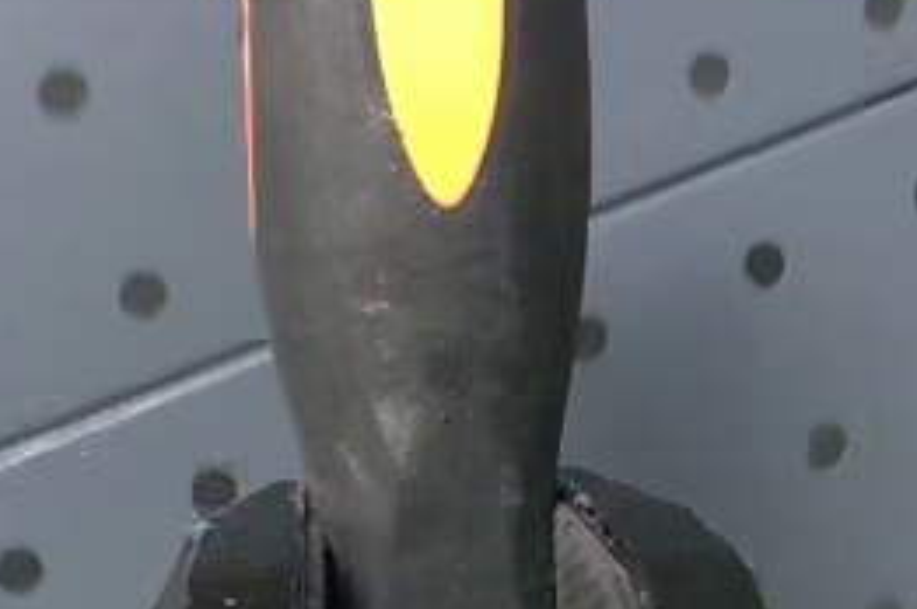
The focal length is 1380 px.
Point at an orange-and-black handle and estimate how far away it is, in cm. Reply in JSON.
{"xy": [418, 89], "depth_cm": 8.9}
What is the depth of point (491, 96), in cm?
8.9
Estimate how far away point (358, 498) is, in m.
0.089
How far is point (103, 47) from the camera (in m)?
0.182
